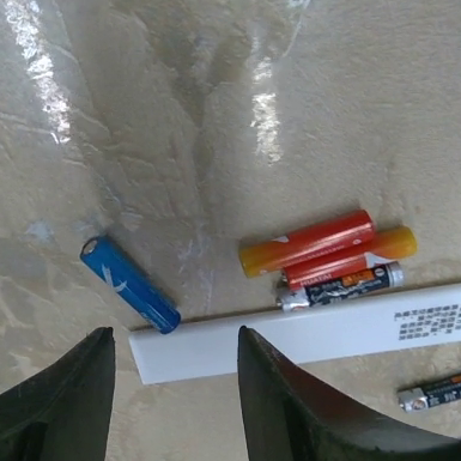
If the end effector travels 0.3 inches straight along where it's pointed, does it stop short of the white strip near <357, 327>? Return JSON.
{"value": true}
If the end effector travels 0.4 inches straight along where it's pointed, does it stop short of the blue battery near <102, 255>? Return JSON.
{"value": true}
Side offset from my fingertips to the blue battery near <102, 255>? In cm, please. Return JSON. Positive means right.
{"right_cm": -2.3}
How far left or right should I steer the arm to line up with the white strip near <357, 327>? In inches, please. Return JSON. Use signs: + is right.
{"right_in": 2.7}
